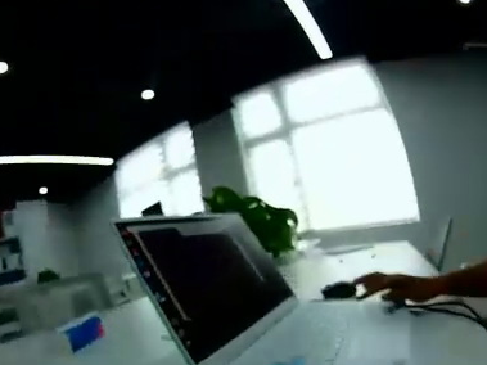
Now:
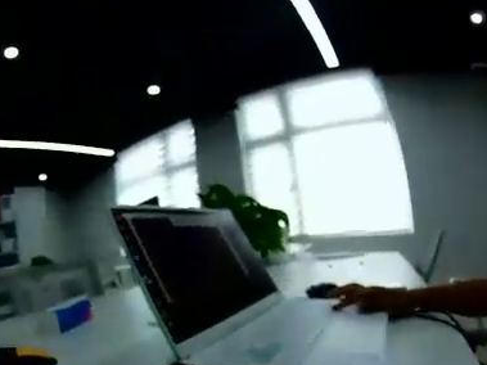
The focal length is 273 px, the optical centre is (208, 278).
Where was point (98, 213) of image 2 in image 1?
[101, 223]
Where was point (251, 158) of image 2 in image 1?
[251, 156]
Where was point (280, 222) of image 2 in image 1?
[289, 222]
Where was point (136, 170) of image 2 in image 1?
[137, 176]
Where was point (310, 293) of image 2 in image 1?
[325, 294]
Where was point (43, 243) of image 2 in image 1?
[48, 257]
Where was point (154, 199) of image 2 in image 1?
[157, 205]
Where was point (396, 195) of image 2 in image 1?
[400, 184]
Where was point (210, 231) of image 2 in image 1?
[220, 239]
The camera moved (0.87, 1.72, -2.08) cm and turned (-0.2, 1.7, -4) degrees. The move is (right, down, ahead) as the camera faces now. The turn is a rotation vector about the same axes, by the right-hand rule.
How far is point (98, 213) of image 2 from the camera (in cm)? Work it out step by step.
Match in image 1: (101, 223)
Lens distortion: too large to triangulate
Depth by eye ≈ 461.6 cm
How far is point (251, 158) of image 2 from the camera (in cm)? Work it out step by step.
Match in image 1: (251, 156)
Lens distortion: too large to triangulate
Depth by eye ≈ 289.5 cm
